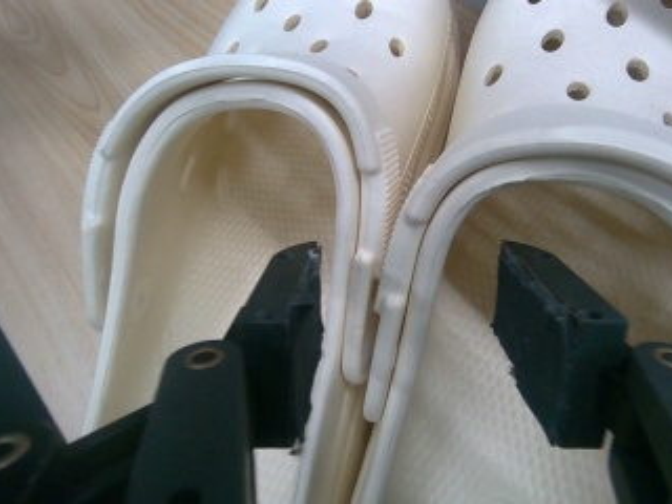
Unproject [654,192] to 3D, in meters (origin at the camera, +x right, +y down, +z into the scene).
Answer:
(0.056, -0.010, 0.075)

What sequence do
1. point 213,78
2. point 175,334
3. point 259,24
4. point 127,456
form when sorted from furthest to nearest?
point 175,334
point 259,24
point 213,78
point 127,456

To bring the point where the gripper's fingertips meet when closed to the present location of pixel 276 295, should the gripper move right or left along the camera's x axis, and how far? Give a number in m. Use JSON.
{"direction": "left", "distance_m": 0.028}

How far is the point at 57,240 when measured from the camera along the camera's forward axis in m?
0.236

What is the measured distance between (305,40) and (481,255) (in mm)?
101

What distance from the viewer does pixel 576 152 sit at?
76mm

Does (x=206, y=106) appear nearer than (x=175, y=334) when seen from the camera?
Yes

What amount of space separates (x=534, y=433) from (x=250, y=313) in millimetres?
127

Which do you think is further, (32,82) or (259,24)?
(32,82)

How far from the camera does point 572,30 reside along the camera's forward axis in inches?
5.16

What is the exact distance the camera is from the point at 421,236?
112 millimetres

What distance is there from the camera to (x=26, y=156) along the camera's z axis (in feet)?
0.851

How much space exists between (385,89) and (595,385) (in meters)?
0.108

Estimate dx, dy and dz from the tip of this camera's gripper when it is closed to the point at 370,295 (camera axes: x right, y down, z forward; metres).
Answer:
(-0.008, 0.005, 0.007)

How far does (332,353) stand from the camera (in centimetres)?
12.2

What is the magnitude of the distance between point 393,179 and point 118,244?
0.277 ft

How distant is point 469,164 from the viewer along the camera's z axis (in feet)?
0.276

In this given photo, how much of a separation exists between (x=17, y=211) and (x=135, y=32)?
0.394 feet

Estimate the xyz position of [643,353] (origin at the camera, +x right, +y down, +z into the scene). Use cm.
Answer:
(4.6, 1.5, 6.4)

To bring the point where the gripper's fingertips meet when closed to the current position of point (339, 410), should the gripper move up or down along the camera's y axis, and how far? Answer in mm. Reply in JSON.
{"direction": "down", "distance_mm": 38}

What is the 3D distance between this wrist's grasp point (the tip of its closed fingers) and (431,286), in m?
0.008

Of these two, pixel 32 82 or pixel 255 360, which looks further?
pixel 32 82

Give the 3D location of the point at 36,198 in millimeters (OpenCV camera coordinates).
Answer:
(-155, -28, 248)

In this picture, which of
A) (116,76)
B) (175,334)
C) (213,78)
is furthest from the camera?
(116,76)

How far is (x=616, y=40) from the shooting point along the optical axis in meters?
0.132

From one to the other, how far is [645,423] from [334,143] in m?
0.082

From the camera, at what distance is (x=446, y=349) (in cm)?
17.3
